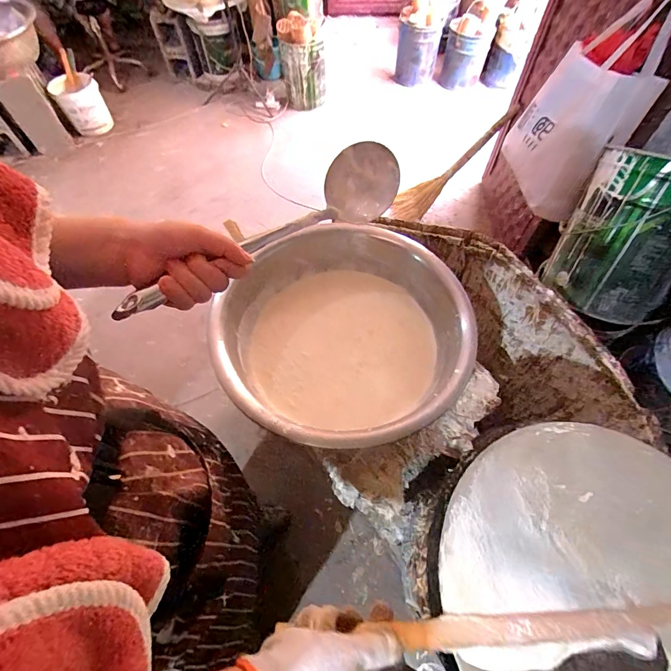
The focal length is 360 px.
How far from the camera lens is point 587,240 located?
91.1cm

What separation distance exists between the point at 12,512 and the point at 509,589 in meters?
0.454

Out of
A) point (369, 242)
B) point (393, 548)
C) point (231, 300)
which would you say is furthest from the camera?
point (393, 548)

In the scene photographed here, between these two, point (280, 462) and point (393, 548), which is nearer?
point (393, 548)

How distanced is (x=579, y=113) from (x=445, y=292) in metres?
0.658

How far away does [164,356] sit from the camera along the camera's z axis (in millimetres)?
1541

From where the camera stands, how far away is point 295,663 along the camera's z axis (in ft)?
1.045

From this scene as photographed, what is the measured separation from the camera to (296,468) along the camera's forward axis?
132.0 cm

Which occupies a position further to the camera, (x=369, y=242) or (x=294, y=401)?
(x=369, y=242)

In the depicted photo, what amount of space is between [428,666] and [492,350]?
0.801 meters

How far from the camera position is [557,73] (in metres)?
0.975

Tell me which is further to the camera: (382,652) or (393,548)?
(393,548)

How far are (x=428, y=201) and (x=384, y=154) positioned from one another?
1589mm

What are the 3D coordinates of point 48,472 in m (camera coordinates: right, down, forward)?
(-0.164, 0.079, 0.211)

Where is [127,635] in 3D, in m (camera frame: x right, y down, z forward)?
(-0.116, 0.167, 0.204)

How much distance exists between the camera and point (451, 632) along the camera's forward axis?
36.9 cm

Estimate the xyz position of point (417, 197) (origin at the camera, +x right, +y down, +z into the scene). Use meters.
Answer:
(0.442, -0.742, 1.931)

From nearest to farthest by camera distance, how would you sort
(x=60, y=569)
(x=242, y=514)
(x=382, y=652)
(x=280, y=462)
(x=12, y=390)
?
1. (x=60, y=569)
2. (x=12, y=390)
3. (x=382, y=652)
4. (x=242, y=514)
5. (x=280, y=462)

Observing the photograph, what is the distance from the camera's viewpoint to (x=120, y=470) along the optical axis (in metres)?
0.340

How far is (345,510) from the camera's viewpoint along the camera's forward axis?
1.232 metres

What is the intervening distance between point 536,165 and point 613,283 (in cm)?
41.7

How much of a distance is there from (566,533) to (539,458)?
87 mm

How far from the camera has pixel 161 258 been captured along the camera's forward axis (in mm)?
336
